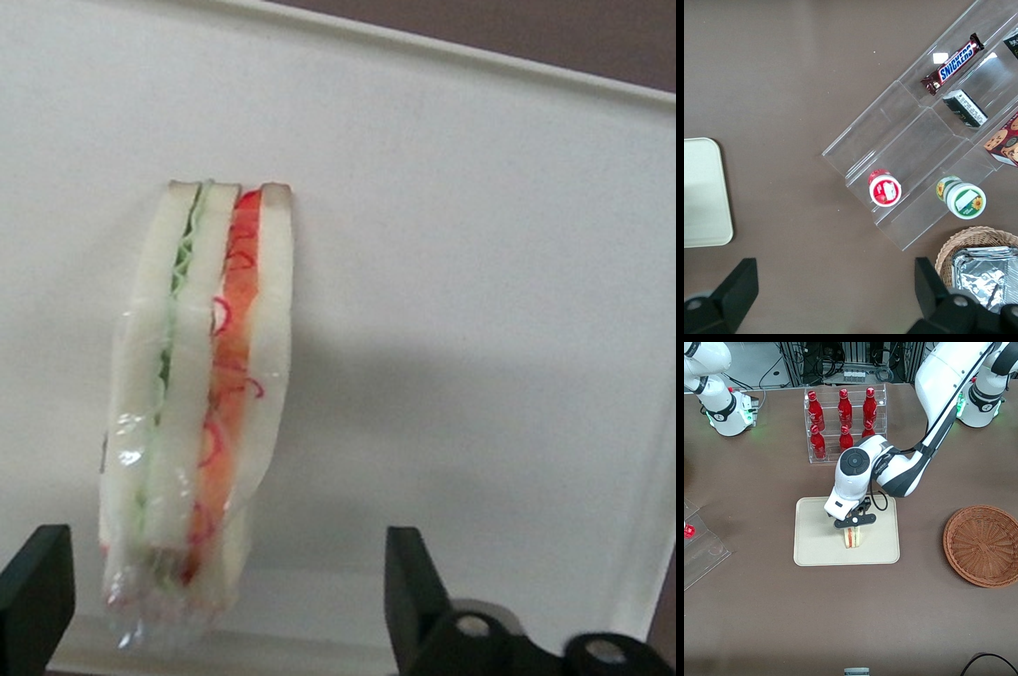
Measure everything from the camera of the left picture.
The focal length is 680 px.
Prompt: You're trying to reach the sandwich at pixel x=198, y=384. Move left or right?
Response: left

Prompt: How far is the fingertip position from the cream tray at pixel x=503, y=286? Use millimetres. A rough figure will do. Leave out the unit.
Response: 160

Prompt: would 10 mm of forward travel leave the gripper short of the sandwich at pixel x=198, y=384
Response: yes

